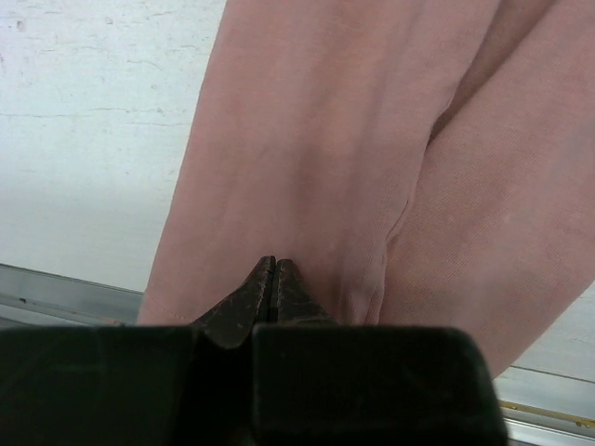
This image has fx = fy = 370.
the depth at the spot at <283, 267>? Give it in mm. 131 mm
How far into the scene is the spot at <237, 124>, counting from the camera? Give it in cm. 14.7 cm
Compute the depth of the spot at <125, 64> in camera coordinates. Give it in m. 0.169 m
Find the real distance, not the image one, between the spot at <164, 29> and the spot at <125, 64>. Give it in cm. 2.6 cm
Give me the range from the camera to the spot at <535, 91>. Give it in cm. 11.9 cm
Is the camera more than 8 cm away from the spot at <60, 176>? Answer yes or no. yes
